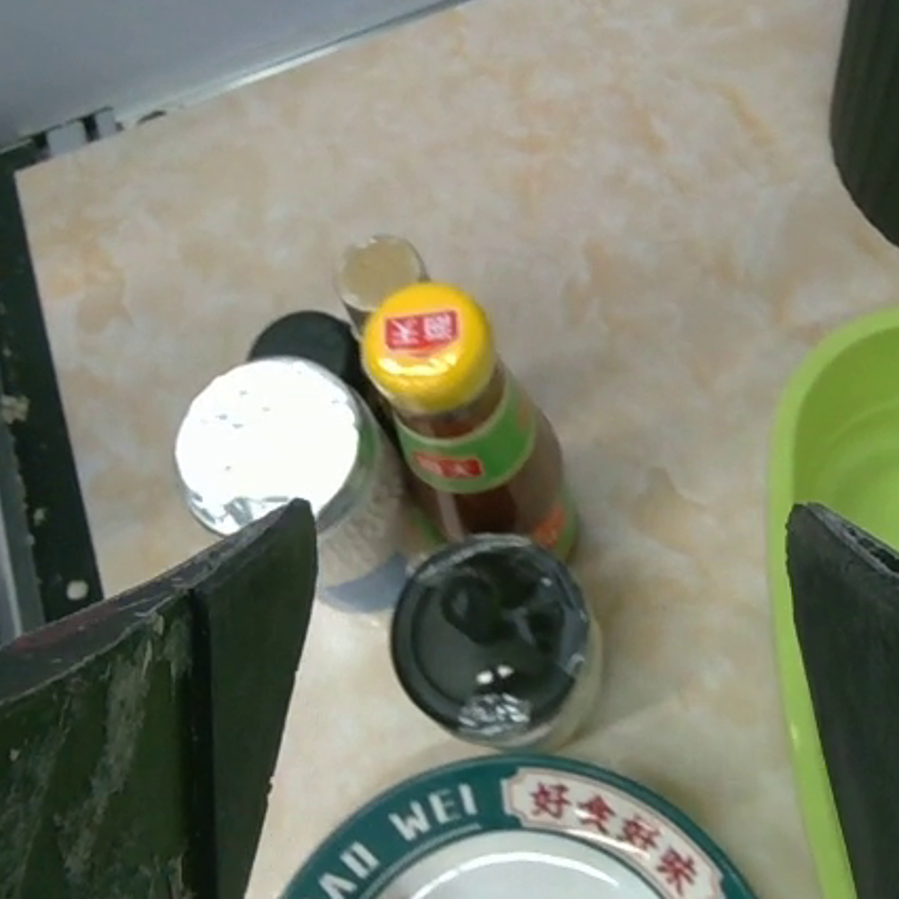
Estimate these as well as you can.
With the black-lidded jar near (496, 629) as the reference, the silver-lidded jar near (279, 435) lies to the left in the picture.
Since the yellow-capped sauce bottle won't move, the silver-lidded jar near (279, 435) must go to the right in the image to meet it.
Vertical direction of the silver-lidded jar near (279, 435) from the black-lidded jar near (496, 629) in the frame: up
